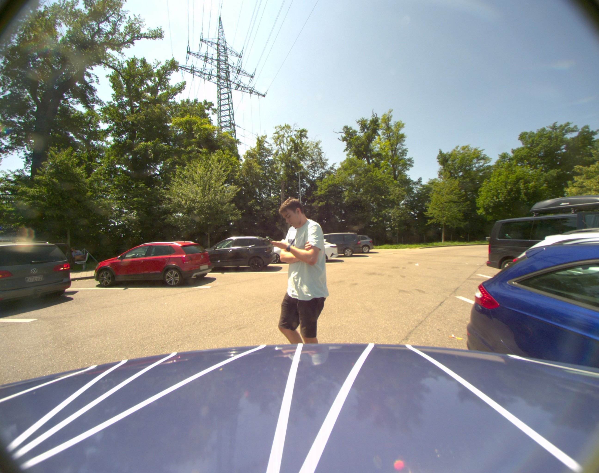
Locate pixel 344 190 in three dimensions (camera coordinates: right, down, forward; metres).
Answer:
(6.35, -6.92, 30.32)

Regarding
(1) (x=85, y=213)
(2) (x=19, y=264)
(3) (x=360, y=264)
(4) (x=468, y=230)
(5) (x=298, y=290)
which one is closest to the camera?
(5) (x=298, y=290)

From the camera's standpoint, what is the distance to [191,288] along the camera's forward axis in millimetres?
7185

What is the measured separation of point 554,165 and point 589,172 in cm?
5065

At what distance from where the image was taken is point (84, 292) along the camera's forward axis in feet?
23.1

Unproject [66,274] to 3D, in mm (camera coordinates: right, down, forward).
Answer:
(-6597, 994, 5931)

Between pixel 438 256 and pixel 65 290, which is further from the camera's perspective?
pixel 438 256

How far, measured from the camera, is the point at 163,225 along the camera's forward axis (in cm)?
2035

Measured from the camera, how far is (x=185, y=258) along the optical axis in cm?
696

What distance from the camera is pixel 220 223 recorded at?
15.6 meters

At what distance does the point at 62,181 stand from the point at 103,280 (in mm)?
9917

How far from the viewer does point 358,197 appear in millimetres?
27700

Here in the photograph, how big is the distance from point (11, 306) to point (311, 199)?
2466 centimetres

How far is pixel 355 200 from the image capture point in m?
26.1

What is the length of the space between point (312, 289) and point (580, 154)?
73.4 meters

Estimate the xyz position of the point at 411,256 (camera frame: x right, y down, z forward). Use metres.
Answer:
(7.96, 1.24, 15.14)

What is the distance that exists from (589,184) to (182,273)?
966 inches

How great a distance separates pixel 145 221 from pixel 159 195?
292cm

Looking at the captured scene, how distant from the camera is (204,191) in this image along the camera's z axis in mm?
16520

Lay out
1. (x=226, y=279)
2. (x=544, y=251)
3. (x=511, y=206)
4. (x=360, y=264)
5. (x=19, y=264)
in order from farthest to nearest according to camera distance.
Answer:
1. (x=511, y=206)
2. (x=360, y=264)
3. (x=226, y=279)
4. (x=19, y=264)
5. (x=544, y=251)

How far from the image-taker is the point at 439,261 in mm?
11966

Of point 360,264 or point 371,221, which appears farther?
point 371,221

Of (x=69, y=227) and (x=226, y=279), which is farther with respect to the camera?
(x=69, y=227)
